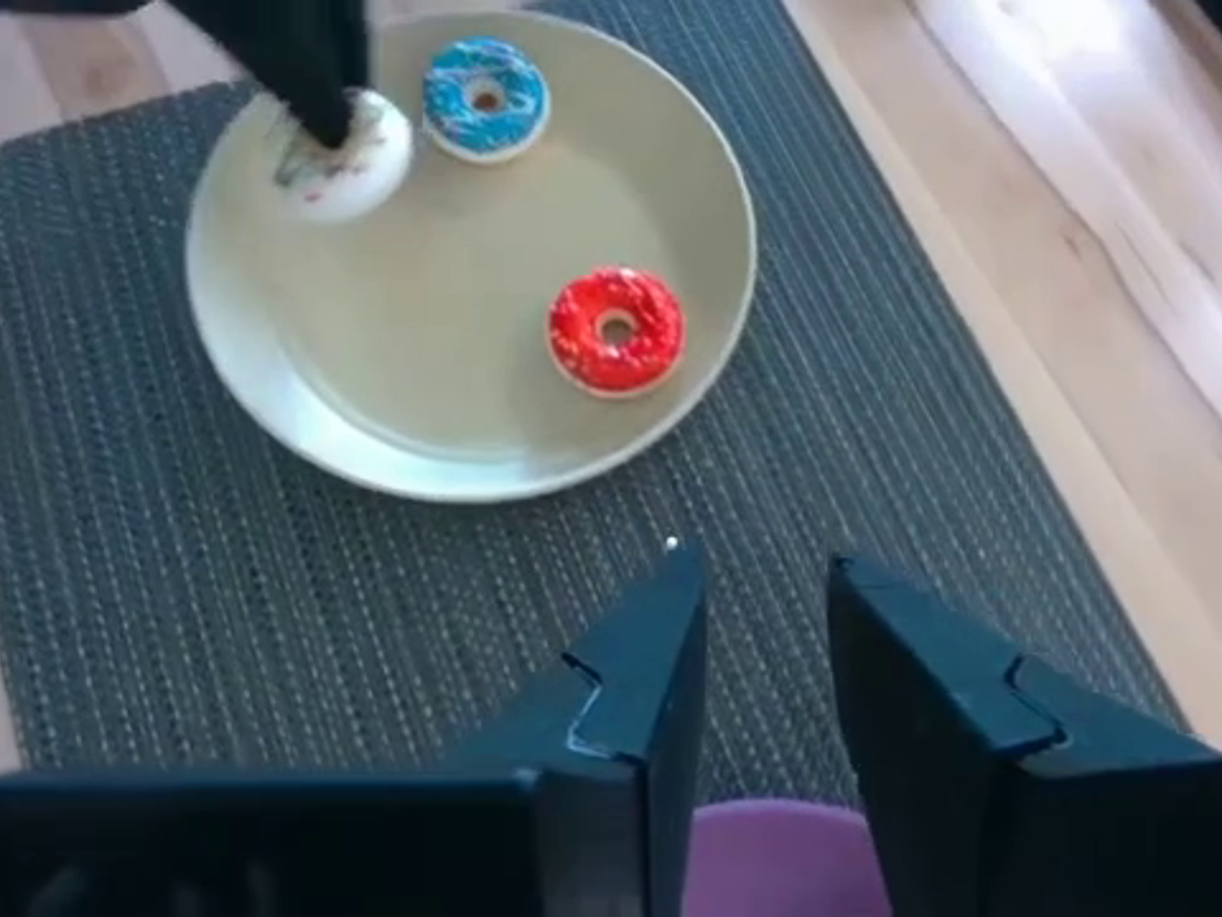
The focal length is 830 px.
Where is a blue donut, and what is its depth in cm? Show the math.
Pixel: (484, 80)
Edge pixels: (423, 99), (548, 99)
Apparent size = 548 − 423 = 125 px
True size ≈ 4.7 cm
Depth = focal length × true size / apparent size = 830 × 4.7 / 125 = 31.2 cm
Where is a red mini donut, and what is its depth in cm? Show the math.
Pixel: (619, 301)
Edge pixels: (548, 332), (683, 332)
Apparent size = 683 − 548 = 135 px
True size ≈ 4.7 cm
Depth = focal length × true size / apparent size = 830 × 4.7 / 135 = 28.9 cm
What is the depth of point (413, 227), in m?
0.31
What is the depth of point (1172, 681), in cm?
30.2
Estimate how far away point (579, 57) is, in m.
0.33
